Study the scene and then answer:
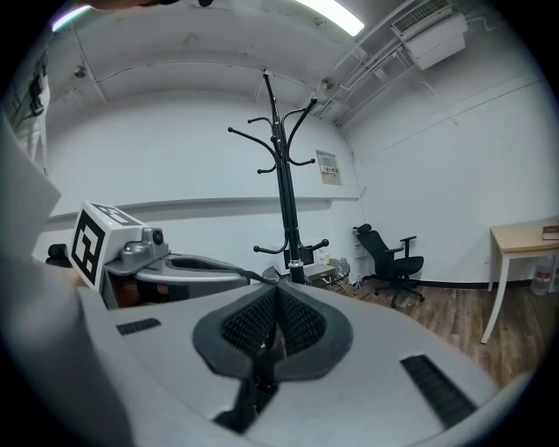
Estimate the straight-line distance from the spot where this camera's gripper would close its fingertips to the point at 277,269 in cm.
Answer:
111.4

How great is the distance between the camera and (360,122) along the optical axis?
1.860 meters

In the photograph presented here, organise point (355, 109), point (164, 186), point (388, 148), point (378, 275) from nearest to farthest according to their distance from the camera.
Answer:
point (164, 186), point (378, 275), point (388, 148), point (355, 109)

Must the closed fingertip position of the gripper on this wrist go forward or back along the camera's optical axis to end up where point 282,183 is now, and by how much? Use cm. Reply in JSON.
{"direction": "forward", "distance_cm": 35.9}

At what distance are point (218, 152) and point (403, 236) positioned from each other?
8.556ft

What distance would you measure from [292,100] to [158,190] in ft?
7.416

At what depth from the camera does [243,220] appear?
1375mm

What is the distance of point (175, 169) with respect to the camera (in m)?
1.036

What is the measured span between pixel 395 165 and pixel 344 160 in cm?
84.2

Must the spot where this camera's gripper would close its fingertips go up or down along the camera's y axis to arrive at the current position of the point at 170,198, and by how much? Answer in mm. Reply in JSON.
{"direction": "up", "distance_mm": 243}

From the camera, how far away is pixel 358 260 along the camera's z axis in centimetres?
193.1

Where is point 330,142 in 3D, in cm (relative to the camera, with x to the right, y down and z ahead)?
(86.9, -132.0, 200.5)

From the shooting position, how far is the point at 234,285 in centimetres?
11.1

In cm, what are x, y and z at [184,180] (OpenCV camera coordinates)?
(-90.1, -37.1, 106.7)

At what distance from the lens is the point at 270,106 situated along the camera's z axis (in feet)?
5.262

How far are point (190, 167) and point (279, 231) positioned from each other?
1163 millimetres

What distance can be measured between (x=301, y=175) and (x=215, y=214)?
112.4 cm

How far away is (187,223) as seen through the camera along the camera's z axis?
3.715ft

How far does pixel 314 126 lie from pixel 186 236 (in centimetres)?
240.3

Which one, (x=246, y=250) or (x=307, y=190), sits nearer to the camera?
(x=246, y=250)

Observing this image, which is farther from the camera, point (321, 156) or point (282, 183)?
point (321, 156)

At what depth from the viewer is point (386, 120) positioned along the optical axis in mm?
1444

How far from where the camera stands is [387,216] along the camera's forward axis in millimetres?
1699

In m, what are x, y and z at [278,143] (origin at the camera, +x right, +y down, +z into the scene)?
(-0.007, -0.290, 0.464)

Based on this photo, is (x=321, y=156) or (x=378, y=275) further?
(x=321, y=156)

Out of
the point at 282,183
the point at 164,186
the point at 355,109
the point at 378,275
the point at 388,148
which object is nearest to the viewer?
the point at 282,183

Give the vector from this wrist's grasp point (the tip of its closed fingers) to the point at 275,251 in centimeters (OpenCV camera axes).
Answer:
(-0.8, 5.6, 33.1)
